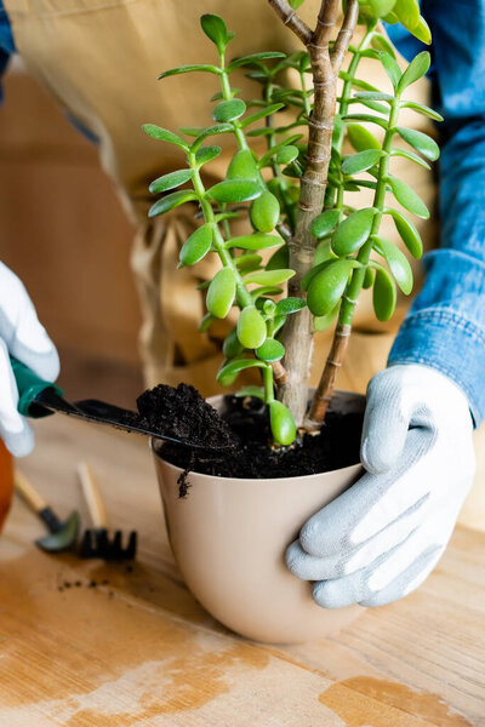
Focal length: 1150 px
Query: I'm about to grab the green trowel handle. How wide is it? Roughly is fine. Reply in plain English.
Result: The span of the green trowel handle from edge to edge is 1 inch.
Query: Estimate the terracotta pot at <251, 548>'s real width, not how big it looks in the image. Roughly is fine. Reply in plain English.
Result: The estimated width of the terracotta pot at <251, 548> is 7 inches.
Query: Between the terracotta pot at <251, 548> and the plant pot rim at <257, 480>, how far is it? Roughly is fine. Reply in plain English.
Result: As the crow flies, the plant pot rim at <257, 480> to the terracotta pot at <251, 548> is 2 inches.
